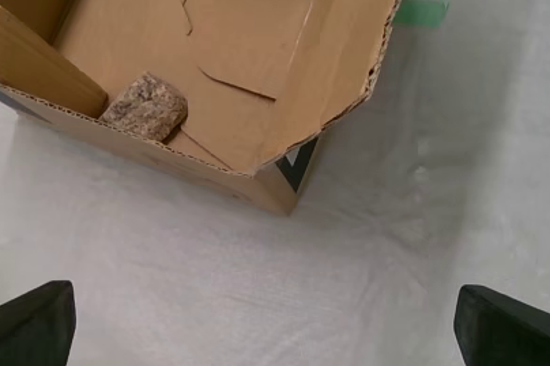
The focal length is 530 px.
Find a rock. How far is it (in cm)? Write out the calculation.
Pixel: (149, 110)
Edge pixels: (125, 91), (167, 133)
Size in the image = sqrt((167 - 125)**2 + (133 - 91)**2) = 59 px
Actual size ~ 4.0 cm
Distance = focal length * actual size / size in the image = 530 * 4.0 / 59 = 35.9 cm
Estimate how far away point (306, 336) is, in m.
0.322
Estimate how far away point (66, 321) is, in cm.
10.2
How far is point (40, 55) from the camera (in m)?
0.319
